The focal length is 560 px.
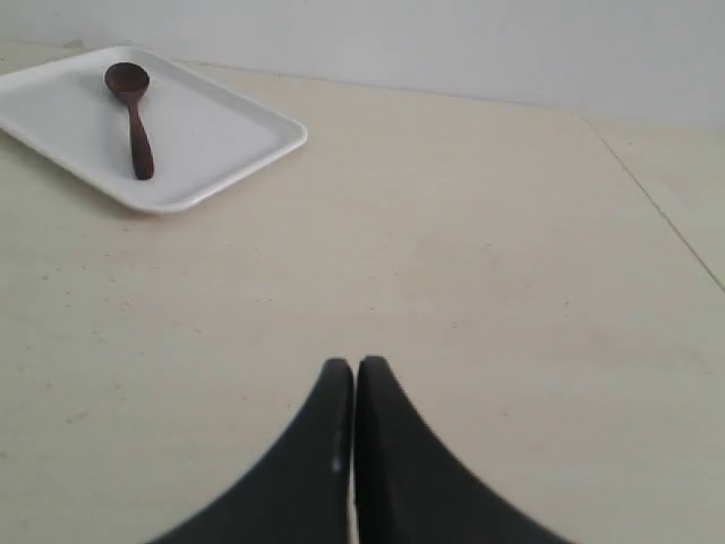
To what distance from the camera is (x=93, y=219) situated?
400 mm

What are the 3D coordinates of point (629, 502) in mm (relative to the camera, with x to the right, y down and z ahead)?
(139, 132, 292)

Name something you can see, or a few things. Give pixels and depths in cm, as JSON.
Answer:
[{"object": "tray", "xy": [215, 136], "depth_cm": 51.0}, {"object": "spoon", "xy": [134, 113], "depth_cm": 48.5}]

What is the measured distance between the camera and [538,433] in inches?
12.47

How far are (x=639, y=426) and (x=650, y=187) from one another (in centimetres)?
32.0

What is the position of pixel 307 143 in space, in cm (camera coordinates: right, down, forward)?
(-5.0, -9.9, 53.3)

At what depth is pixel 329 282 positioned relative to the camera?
1.269 ft

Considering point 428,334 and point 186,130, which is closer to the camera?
point 428,334

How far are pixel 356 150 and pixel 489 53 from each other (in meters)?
0.220

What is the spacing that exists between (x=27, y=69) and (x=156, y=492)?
0.449 metres

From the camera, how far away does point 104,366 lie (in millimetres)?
307

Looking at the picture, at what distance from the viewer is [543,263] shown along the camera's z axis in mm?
443

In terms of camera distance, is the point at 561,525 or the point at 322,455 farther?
the point at 561,525

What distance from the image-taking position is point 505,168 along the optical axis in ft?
1.826

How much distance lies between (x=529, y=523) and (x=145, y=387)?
0.276 metres

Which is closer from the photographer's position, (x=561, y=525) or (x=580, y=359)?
(x=561, y=525)

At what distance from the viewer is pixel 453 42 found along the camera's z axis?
2.055ft

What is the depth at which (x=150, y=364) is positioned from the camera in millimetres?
313
